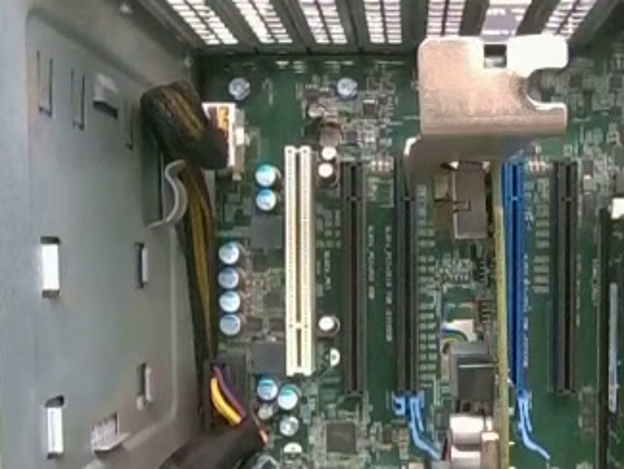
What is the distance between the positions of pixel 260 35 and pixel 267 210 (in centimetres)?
6.4

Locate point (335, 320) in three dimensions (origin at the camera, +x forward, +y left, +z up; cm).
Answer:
(29.4, -0.9, -3.3)

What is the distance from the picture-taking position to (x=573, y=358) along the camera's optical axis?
0.277 m

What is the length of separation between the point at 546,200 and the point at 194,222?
133 mm

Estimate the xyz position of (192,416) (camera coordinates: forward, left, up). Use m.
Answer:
(0.292, 0.045, -0.069)

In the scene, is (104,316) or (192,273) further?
(192,273)

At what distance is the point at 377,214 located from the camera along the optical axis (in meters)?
0.296

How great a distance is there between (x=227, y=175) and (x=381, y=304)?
0.078m

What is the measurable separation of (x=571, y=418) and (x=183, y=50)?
0.666 ft

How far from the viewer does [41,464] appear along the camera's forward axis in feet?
0.585

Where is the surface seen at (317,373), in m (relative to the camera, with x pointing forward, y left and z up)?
(0.297, -0.003, -0.055)

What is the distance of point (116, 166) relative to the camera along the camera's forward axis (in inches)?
9.06

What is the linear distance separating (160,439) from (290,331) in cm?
6.0

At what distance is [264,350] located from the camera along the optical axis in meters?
0.297

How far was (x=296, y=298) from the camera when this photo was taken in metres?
0.287

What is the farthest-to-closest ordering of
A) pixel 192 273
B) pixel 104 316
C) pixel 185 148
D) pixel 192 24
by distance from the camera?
pixel 192 273
pixel 192 24
pixel 185 148
pixel 104 316

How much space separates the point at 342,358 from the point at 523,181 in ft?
0.321

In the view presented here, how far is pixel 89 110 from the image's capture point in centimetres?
21.3

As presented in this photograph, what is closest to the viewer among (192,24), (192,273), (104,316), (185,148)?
(104,316)

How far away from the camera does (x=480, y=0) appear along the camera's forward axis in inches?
9.38

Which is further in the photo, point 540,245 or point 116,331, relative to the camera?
point 540,245

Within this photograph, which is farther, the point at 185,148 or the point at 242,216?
the point at 242,216

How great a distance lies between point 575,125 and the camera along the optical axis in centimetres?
28.8
